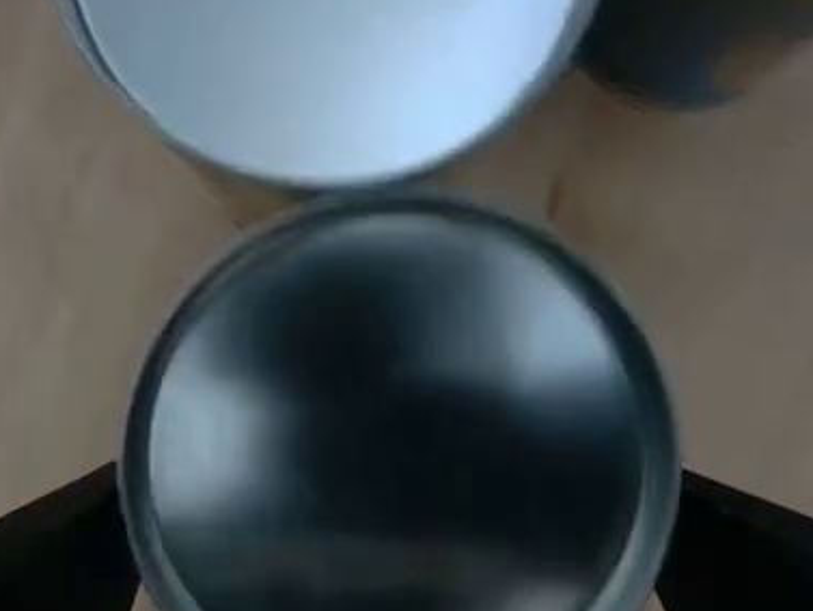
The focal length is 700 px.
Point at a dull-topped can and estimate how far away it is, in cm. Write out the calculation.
Location: (400, 465)
Endpoints: (151, 591), (645, 344)
Apparent size = √((645 - 151)² + (591 - 344)²) = 552 px
Physical size ≈ 6.1 cm
Depth = focal length · physical size / apparent size = 700 · 6.1 / 552 = 7.7 cm
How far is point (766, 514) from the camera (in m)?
0.084
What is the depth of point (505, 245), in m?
0.076
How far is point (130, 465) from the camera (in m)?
0.077
